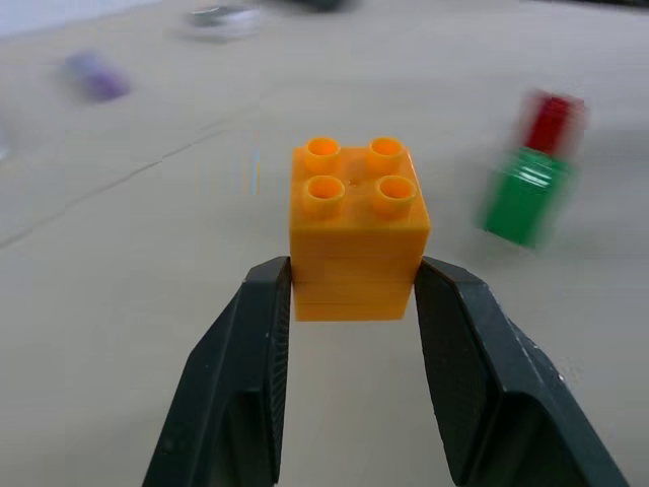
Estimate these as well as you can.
Camera distance of pixel column 34, row 230 (cm)? No need to be exact. Leave out the unit.
22
between pixel column 340, row 273 and pixel column 497, row 252 which is further from camera
pixel column 497, row 252
What's the spatial distance between pixel column 34, row 230 and pixel column 185, row 158 (cm)? No need to be exact. Leave out the unit.
10
For pixel column 514, row 196 and pixel column 551, row 368, whose distance to the camera is larger?
pixel column 514, row 196
How distant is pixel column 514, row 196 from pixel column 497, row 252 (cm)? No need to be exact. Leave out the unit.
3
